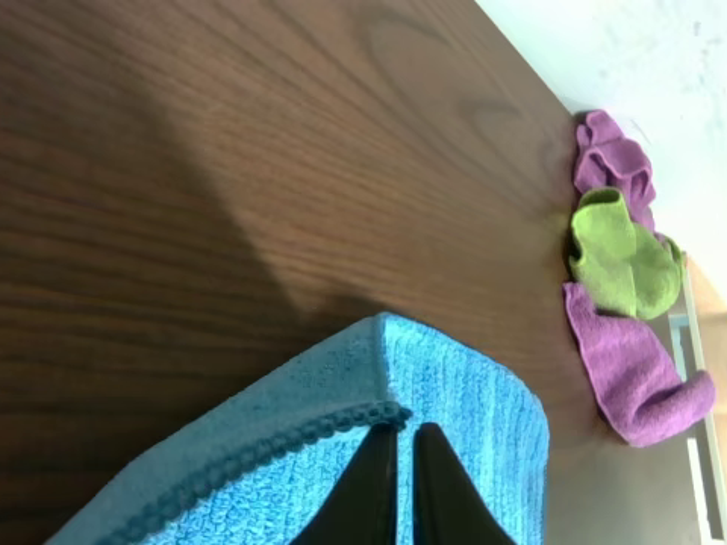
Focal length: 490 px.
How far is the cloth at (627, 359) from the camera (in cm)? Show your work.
Real size: about 8.0 cm
Opposite edges: (595, 399), (650, 331)
Size in pixels = sqrt((650 - 595)^2 + (399 - 331)^2) = 87 px
Distance from the camera = focal length * real size / size in pixels = 490 * 8.0 / 87 = 45.1 cm
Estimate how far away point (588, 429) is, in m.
0.421
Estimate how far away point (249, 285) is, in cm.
16.7
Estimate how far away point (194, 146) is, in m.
0.159
